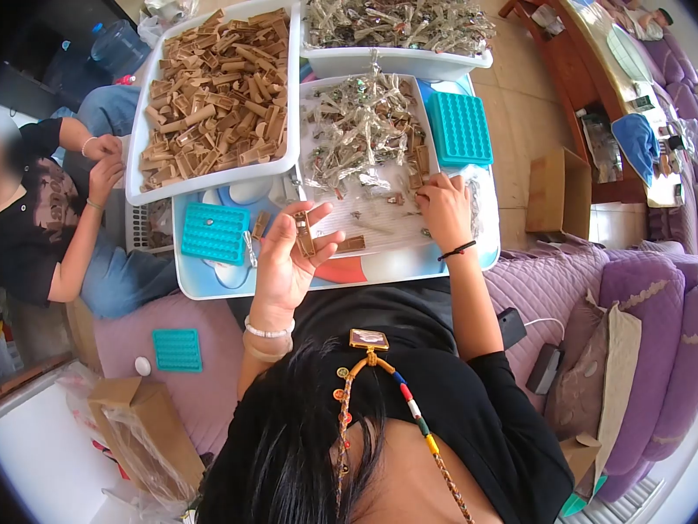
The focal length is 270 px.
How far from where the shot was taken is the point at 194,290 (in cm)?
42.3

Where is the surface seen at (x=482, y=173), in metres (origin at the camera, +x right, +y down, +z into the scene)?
(0.239, -0.162, 0.422)

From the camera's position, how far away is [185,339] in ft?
1.608

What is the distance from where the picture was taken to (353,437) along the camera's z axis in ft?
0.642

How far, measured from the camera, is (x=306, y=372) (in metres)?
0.242

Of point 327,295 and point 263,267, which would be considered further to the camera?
point 327,295

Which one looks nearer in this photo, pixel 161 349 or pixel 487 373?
pixel 487 373

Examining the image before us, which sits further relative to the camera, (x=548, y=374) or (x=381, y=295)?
(x=548, y=374)

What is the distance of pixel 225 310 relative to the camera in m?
0.528

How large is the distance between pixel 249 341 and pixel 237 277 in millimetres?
153

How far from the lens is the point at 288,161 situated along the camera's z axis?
30.7 centimetres

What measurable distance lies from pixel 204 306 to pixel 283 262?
367 mm

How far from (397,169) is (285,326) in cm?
29.5

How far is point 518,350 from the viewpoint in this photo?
519mm

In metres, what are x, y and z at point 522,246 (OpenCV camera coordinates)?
(0.743, -0.068, 0.979)

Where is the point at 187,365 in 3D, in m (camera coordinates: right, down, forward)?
(-0.360, 0.225, 0.481)

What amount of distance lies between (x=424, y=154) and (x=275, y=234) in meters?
0.279

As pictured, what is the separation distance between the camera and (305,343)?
11.10 inches

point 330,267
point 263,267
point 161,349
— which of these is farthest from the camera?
point 161,349

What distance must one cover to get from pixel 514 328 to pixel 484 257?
0.666ft

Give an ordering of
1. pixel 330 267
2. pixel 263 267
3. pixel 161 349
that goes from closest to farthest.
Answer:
pixel 263 267, pixel 330 267, pixel 161 349

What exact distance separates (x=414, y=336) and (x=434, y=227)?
0.158 m

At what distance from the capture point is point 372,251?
0.419 metres
